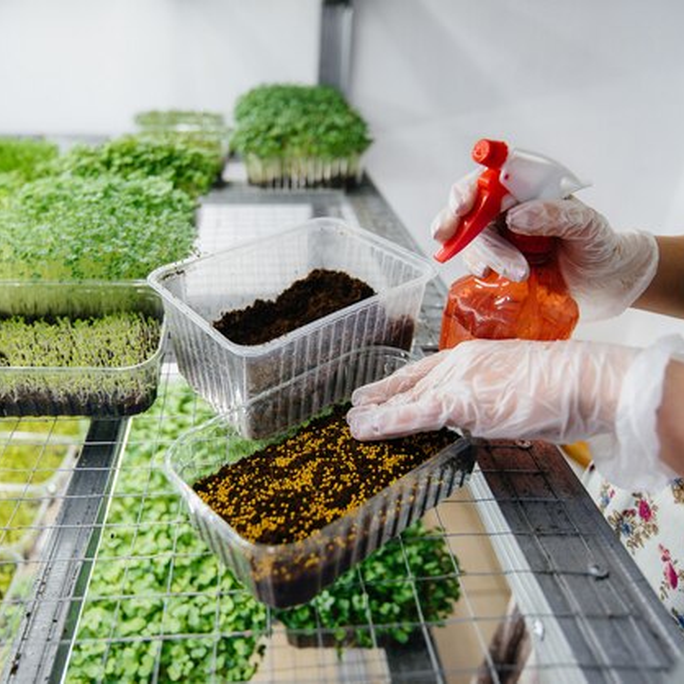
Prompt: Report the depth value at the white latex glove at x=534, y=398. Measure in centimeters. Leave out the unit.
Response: 42.2

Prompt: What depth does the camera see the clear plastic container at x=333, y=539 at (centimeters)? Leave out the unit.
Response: 39.5

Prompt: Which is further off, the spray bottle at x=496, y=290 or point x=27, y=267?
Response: point x=27, y=267

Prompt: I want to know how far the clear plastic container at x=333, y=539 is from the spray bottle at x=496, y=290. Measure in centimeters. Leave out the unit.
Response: 22.8

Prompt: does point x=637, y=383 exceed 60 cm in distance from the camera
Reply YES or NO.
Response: NO

